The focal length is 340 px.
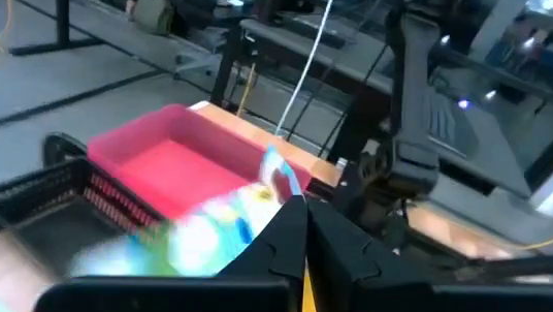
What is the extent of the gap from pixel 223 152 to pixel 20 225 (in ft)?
0.921

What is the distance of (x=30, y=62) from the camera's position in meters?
2.254

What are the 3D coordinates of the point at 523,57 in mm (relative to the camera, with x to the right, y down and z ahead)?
(2191, -875, 2956)

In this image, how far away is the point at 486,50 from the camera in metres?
3.046

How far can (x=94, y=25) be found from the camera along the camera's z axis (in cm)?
317.3

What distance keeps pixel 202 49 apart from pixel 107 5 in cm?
142.0

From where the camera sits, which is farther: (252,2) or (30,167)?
(252,2)

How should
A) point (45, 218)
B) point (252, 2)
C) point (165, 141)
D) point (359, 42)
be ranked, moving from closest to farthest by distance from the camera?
1. point (45, 218)
2. point (165, 141)
3. point (359, 42)
4. point (252, 2)

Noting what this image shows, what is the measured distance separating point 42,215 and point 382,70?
2.556 feet

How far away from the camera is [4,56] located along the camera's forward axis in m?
2.203

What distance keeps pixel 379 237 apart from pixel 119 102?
2.153 metres

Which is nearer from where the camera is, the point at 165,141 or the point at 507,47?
the point at 165,141

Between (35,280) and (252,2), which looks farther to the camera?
(252,2)

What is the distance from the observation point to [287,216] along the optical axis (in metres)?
0.088

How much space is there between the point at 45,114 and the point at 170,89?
0.947m

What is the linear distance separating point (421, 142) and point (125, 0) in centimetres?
413.2

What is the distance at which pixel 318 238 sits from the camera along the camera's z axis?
0.267ft

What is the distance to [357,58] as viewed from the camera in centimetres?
88.6

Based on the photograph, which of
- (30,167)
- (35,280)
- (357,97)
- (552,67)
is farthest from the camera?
(552,67)

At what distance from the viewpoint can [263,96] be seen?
3.033 meters

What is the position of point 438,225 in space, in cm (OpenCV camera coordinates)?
(30.0, 12.9, 62.0)

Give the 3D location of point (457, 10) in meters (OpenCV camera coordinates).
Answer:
(0.272, -0.218, 0.499)

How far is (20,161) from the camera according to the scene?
59.66 inches
